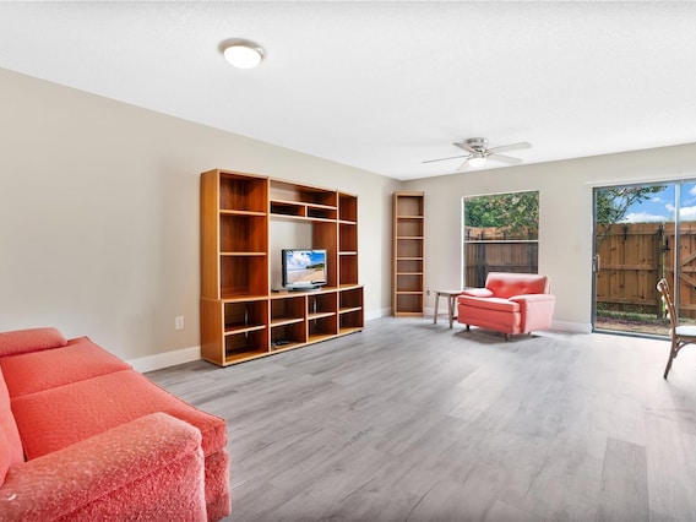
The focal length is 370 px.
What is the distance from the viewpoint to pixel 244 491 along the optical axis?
168 cm

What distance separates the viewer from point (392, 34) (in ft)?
7.13

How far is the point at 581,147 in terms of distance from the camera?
4.48 m

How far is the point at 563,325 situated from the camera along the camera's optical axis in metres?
5.11

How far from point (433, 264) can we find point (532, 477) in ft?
15.6

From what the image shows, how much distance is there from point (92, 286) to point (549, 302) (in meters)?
4.92

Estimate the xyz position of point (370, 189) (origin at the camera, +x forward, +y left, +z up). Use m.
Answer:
(5.96, -0.37, 1.16)

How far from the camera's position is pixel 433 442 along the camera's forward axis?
2097 mm

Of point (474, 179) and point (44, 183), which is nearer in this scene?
point (44, 183)

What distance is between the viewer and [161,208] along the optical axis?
342 cm

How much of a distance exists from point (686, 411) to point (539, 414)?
1.01 m

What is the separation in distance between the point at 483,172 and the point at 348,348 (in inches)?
141

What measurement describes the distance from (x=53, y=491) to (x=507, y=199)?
597 centimetres

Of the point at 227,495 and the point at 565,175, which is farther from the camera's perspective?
the point at 565,175

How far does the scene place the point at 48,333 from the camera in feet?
7.72

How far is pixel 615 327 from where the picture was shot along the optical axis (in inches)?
198

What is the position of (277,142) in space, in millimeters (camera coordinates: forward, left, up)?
(4353, 825, 1392)

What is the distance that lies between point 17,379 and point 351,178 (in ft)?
14.8

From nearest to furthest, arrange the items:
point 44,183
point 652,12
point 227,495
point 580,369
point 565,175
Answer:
1. point 227,495
2. point 652,12
3. point 44,183
4. point 580,369
5. point 565,175

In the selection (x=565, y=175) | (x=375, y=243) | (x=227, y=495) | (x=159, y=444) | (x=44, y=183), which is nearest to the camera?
(x=159, y=444)

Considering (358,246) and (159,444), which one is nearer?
(159,444)

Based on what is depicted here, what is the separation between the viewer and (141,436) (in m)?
1.10

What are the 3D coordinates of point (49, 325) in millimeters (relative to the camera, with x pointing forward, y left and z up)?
(2827, 2262, -488)
